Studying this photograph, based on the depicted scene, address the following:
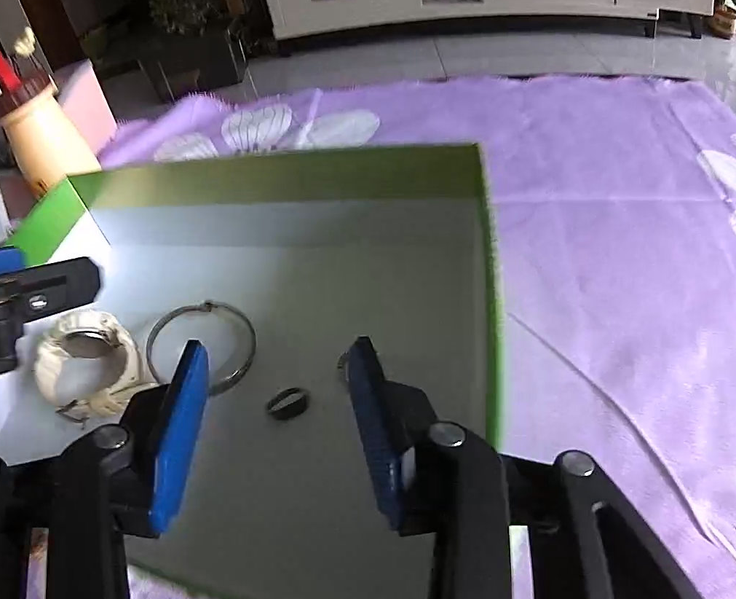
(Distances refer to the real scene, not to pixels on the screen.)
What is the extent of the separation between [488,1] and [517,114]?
4.737ft

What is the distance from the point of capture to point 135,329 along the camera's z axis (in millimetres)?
249

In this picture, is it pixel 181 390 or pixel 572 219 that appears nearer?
pixel 181 390

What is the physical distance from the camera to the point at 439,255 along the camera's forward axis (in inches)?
10.00

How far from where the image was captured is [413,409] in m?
0.095

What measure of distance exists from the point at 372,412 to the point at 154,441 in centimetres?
4.6

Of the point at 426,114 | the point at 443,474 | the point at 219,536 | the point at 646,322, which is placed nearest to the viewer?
the point at 443,474

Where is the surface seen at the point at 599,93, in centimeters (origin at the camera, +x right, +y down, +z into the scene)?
(23.4, -18.3, 35.9)

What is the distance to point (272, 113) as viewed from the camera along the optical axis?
0.403 m

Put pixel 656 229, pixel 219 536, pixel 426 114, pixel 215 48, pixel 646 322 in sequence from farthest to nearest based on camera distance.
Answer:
pixel 215 48, pixel 426 114, pixel 656 229, pixel 646 322, pixel 219 536

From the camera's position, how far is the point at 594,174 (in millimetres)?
290

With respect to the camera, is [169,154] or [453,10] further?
[453,10]

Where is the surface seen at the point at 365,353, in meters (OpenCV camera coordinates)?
(0.000, 0.014, 0.116)

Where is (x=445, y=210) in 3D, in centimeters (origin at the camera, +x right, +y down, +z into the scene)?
(4.3, -4.6, 23.6)

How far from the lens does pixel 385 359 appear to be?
0.220 m

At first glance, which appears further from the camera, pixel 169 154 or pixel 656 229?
pixel 169 154

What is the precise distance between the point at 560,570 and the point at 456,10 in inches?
70.61

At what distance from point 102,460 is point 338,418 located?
0.143m

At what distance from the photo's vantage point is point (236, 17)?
1.451 m

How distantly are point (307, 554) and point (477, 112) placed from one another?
1.148 ft

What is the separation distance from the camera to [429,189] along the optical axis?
22.7 cm

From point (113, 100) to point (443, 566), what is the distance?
2254 millimetres

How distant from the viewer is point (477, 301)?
231 mm
